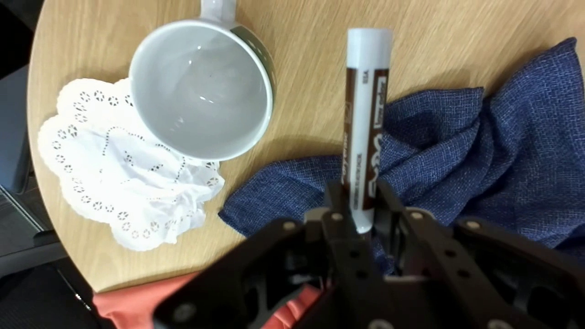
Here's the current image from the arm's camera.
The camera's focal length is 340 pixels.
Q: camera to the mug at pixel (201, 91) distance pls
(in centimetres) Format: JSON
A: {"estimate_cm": 35.9}
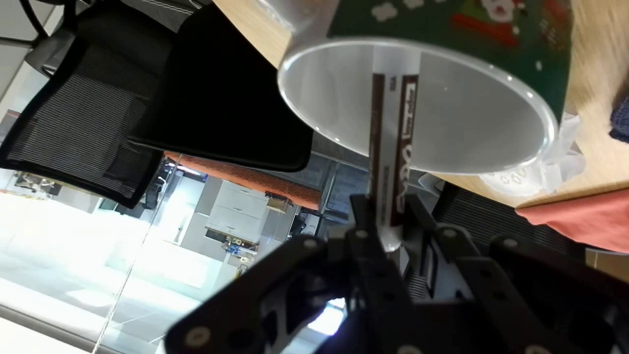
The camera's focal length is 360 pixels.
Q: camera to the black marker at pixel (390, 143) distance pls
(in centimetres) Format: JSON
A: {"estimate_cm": 14.1}
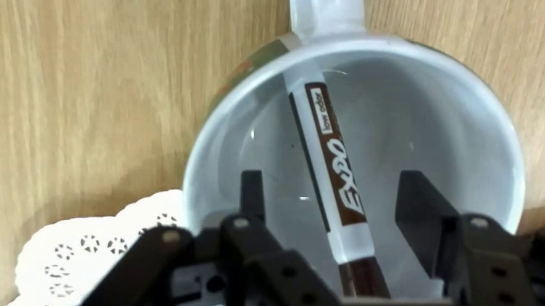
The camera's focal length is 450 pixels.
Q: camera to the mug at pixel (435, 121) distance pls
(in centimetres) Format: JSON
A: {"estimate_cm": 20.2}
